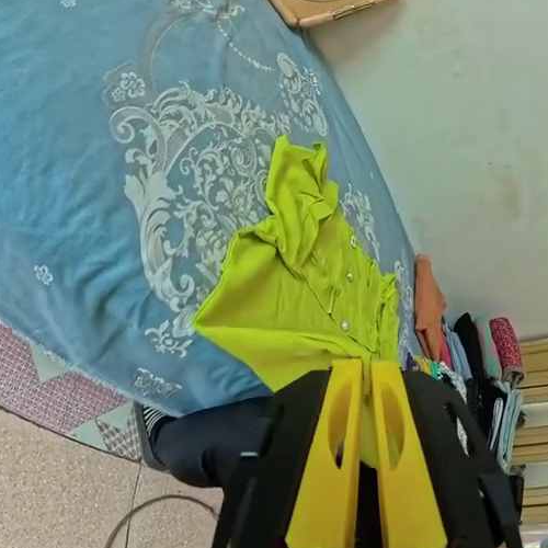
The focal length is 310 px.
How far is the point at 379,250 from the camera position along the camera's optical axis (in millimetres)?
1077

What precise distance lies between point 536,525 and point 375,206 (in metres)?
2.10

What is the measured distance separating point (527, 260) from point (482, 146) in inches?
30.02

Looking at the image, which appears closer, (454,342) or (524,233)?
(524,233)

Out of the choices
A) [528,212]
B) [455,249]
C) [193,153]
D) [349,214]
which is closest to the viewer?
[193,153]

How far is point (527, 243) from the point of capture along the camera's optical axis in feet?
4.28

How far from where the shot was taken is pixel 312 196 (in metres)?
0.67

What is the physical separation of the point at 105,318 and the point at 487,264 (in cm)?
179.4

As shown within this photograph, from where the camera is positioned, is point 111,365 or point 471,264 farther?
point 471,264

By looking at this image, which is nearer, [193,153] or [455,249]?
[193,153]

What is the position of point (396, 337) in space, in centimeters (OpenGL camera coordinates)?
(39.6, -19.6, -94.3)

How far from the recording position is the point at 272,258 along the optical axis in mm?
527

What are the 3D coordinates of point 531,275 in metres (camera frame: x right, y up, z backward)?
(1.478, 0.096, -1.425)

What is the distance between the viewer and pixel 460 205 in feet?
4.34

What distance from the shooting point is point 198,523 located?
834mm

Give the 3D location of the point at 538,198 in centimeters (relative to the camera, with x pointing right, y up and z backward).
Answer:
(119.1, 46.5, -113.0)

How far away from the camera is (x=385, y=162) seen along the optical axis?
130.6 cm

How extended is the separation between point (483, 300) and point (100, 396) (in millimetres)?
2042

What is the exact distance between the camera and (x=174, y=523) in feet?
2.55

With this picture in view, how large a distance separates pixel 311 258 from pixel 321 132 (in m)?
0.46

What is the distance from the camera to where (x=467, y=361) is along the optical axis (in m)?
1.52

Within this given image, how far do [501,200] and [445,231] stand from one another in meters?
0.33

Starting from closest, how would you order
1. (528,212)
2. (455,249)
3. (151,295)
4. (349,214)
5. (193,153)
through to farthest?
(151,295), (193,153), (349,214), (528,212), (455,249)
